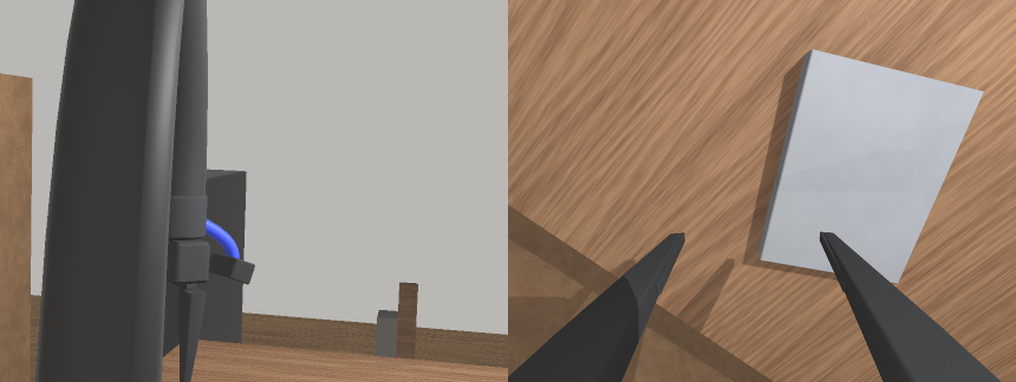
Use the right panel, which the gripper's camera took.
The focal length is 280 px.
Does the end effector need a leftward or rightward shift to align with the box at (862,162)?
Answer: right
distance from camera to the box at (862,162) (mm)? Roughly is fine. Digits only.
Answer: 189
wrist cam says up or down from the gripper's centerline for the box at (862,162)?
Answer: up
